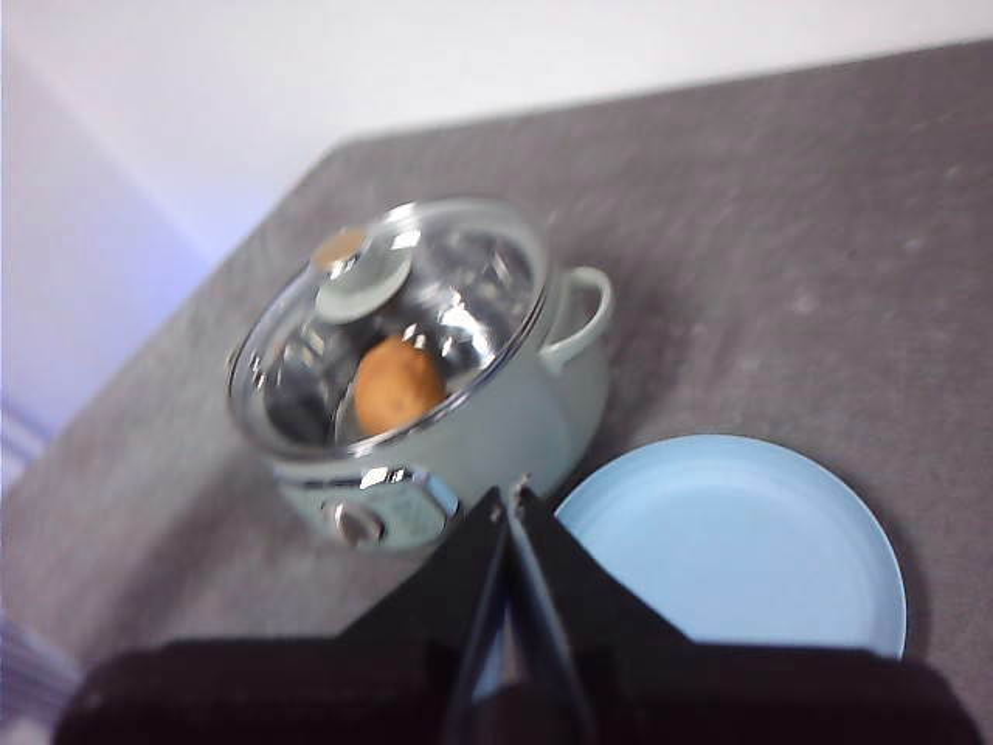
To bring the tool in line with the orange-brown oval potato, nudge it left.
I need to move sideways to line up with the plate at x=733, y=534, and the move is one hundred thirty-two millimetres to the right.
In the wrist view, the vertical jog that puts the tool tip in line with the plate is one hundred sixty-seven millimetres down.
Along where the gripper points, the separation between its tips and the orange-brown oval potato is three hundred twenty-five millimetres.
